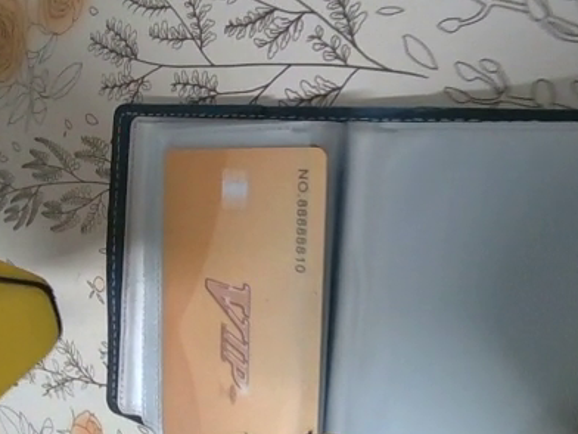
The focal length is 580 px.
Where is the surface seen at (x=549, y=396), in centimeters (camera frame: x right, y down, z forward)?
(4.8, 3.3, 10.5)

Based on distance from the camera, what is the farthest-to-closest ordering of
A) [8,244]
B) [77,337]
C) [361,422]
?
[8,244], [77,337], [361,422]

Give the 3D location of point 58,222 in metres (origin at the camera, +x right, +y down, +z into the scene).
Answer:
(-0.087, 0.002, 0.213)

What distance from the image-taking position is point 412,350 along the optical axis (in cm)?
12.4

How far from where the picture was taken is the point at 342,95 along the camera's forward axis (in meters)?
0.148

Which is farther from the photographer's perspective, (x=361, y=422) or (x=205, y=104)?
(x=205, y=104)

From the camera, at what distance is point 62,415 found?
21.6 cm

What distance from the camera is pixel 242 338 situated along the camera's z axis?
15.0 cm

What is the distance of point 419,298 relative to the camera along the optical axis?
0.123 metres

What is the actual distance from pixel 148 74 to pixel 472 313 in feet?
0.413

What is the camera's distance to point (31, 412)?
0.744 feet

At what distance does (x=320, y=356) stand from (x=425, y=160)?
5.2 cm

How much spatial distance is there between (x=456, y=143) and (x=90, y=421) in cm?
16.5

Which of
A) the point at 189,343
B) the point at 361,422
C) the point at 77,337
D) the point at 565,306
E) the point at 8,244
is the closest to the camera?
the point at 565,306

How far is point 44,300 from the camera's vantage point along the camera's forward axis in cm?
13.1

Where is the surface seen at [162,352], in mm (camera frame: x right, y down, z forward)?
(-37, 40, 166)

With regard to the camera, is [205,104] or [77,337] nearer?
[205,104]

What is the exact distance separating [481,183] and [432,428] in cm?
5.2

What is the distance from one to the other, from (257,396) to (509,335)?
2.63 inches

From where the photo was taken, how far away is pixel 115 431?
199 mm

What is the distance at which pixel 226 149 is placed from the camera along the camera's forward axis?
0.151m

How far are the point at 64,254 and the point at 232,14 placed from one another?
10.9cm

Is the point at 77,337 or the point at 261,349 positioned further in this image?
the point at 77,337
